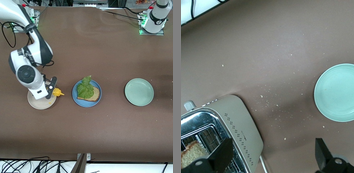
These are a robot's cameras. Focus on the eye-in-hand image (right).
The along-axis distance from the fingertips to the bread slice at pixel 190,155 works out to seventeen centimetres.
Seen from the wrist camera, the bread slice at pixel 190,155 is offset from the fingertips by twenty-two centimetres to the left.
